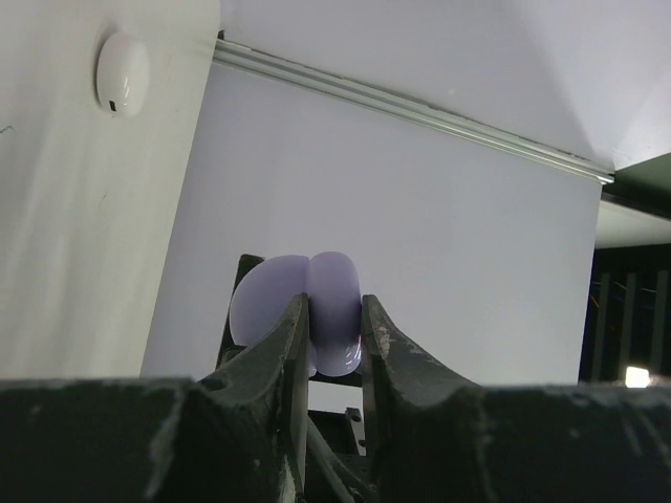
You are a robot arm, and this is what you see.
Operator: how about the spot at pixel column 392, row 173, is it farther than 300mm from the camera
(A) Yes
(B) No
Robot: (A)
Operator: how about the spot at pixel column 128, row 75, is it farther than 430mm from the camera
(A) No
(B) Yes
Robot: (A)
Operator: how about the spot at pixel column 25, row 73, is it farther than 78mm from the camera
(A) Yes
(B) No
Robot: (A)
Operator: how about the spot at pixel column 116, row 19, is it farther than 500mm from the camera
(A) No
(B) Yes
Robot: (A)
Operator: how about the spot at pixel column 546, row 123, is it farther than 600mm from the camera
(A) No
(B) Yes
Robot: (B)
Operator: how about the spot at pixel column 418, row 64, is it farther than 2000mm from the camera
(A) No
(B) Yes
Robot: (A)
